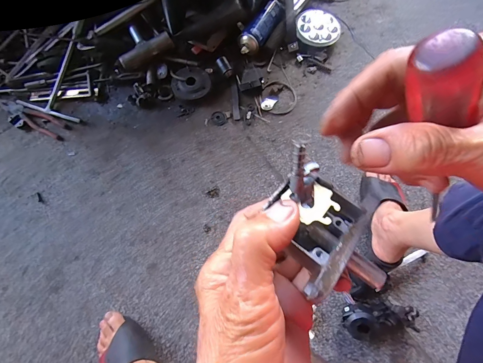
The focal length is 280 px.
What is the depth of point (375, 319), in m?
0.525
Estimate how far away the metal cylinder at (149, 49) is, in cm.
74.9
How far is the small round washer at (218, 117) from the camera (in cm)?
72.6
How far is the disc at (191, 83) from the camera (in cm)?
73.5
